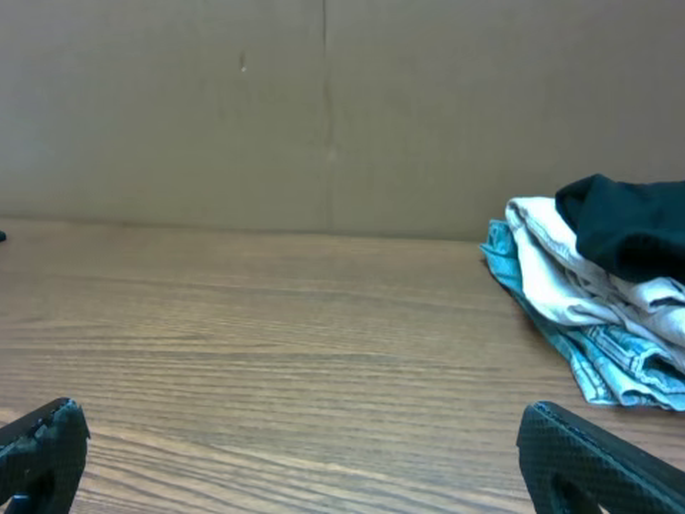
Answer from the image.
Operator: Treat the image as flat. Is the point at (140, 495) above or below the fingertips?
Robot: Below
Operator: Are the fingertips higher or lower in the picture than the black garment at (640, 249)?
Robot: Lower
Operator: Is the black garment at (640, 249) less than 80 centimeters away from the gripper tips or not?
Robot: Yes
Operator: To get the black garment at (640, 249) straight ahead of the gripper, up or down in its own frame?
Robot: Down
